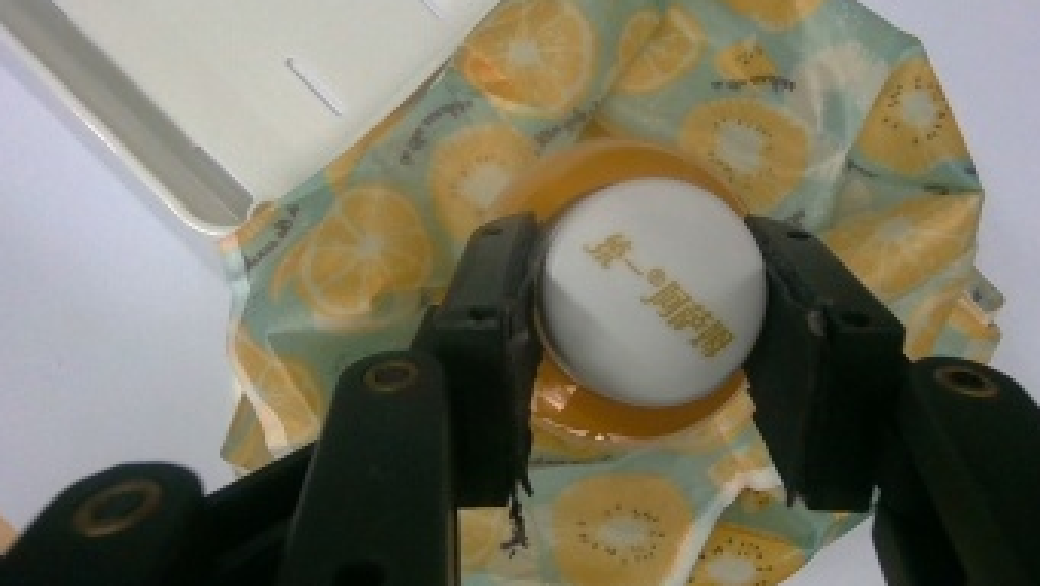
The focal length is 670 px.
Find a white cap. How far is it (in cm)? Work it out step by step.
Location: (651, 288)
Endpoints: (651, 178), (651, 404)
Span in pixels = 404 - 178 = 226 px
Physical span ≈ 3.2 cm
Distance from the camera = focal length · physical span / span in pixels = 670 · 3.2 / 226 = 9.5 cm
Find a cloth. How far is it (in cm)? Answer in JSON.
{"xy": [684, 47], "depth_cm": 26.2}
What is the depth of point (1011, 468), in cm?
5.8
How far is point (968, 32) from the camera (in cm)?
32.0
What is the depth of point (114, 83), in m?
0.29
